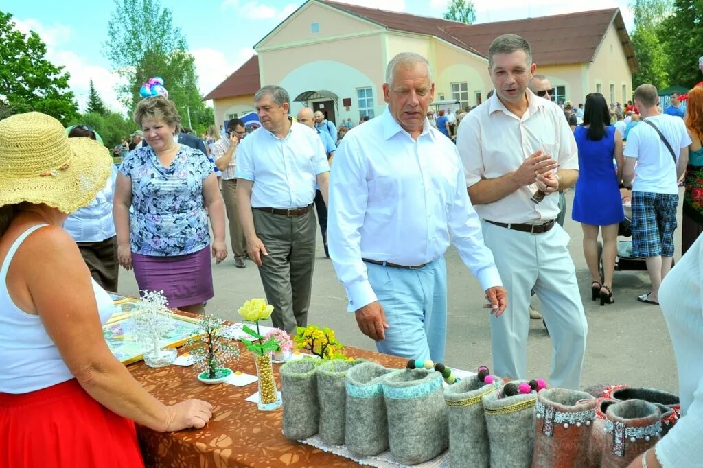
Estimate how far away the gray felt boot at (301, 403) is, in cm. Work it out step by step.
Edges: (301, 357), (297, 440)
Real size ≈ 24.2 cm
Size in pixels = √((301 - 297)² + (440 - 357)²) = 83 px
Focal length ≈ 630 px
Depth = focal length × real size / size in pixels = 630 × 24.2 / 83 = 183.7 cm
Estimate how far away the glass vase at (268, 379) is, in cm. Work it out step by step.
Edges: (266, 353), (269, 410)
Real size ≈ 19.5 cm
Size in pixels = √((269 - 266)² + (410 - 353)²) = 57 px
Depth = focal length × real size / size in pixels = 630 × 19.5 / 57 = 215.5 cm
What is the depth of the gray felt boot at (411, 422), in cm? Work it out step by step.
Edges: (410, 369), (419, 463)
Real size ≈ 24.7 cm
Size in pixels = √((419 - 410)² + (463 - 369)²) = 94 px
Depth = focal length × real size / size in pixels = 630 × 24.7 / 94 = 165.5 cm
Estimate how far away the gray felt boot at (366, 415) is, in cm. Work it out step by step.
Edges: (369, 361), (363, 457)
Real size ≈ 25.9 cm
Size in pixels = √((369 - 363)² + (457 - 361)²) = 96 px
Depth = focal length × real size / size in pixels = 630 × 25.9 / 96 = 170.0 cm
